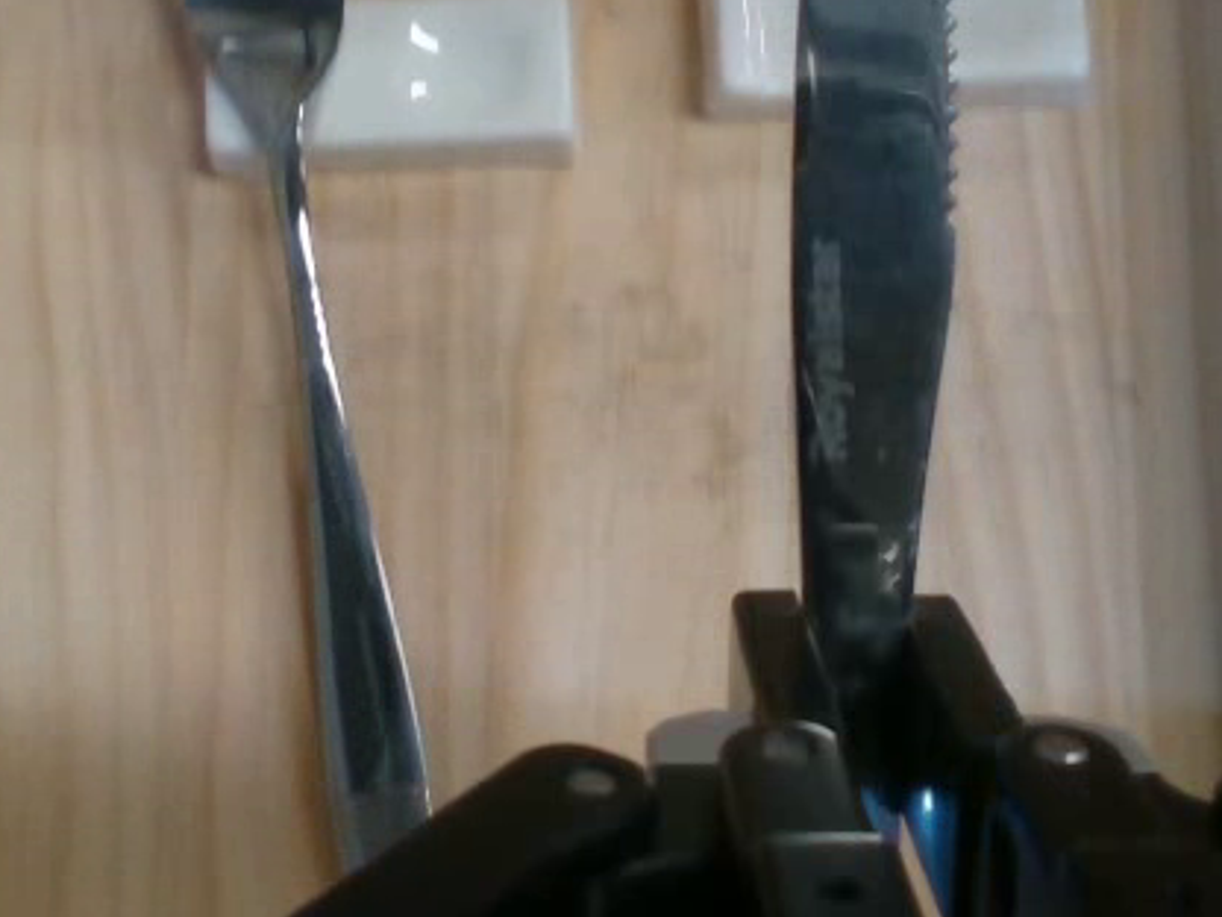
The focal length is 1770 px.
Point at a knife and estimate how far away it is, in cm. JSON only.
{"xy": [870, 289], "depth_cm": 16.8}
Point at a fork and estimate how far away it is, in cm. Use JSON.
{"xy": [298, 289], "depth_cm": 35.1}
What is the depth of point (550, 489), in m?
0.362
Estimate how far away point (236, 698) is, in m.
0.356
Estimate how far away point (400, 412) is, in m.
0.365
